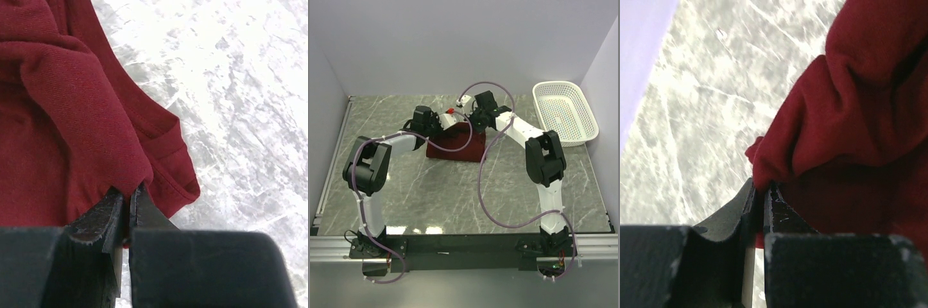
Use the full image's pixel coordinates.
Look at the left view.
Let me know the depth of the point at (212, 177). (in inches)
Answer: 8.9
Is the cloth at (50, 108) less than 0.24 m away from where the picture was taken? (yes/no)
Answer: Yes.
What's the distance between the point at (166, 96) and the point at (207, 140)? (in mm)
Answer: 52
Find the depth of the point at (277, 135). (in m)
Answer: 0.231
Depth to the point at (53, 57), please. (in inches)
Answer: 4.4
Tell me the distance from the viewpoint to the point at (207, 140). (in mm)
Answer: 219
